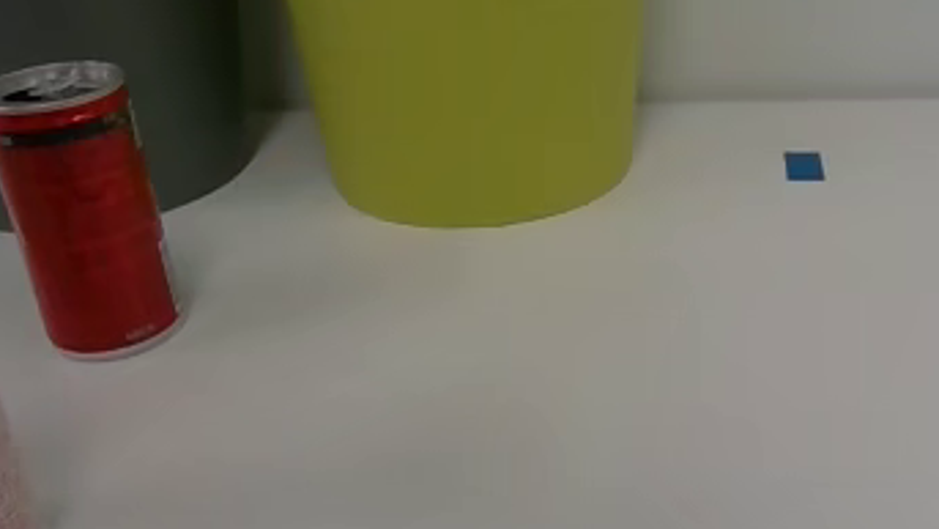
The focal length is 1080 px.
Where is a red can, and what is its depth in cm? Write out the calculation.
Location: (69, 168)
Endpoints: (42, 67), (117, 356)
Apparent size = √((117 - 42)² + (356 - 67)²) = 299 px
Physical size ≈ 11.3 cm
Depth = focal length · physical size / apparent size = 1080 · 11.3 / 299 = 40.8 cm
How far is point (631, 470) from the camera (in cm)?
35.2
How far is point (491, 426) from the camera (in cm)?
37.4
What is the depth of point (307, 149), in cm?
61.5
